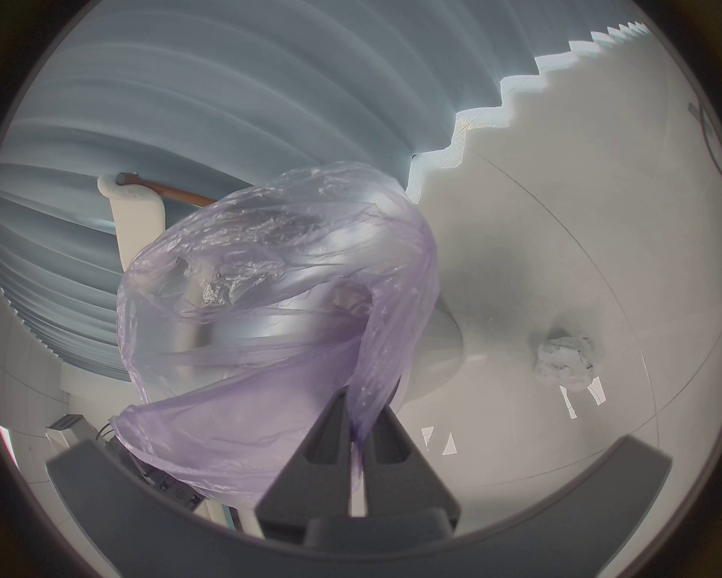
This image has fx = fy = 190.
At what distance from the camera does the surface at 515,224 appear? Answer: 313 mm.
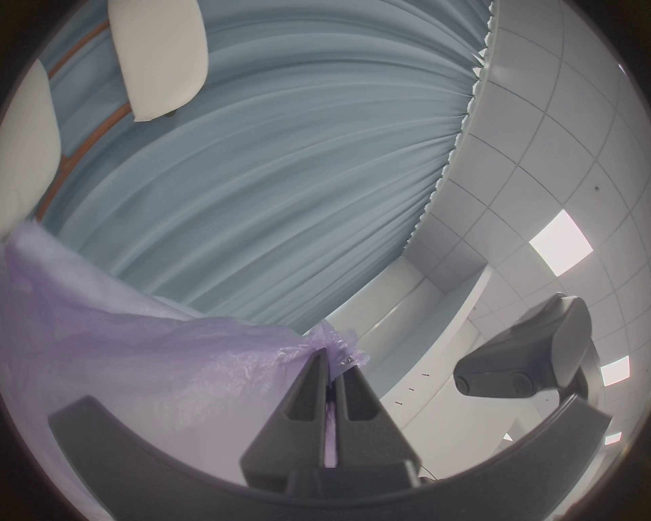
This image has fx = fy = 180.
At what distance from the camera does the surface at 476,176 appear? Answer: 1322 mm.
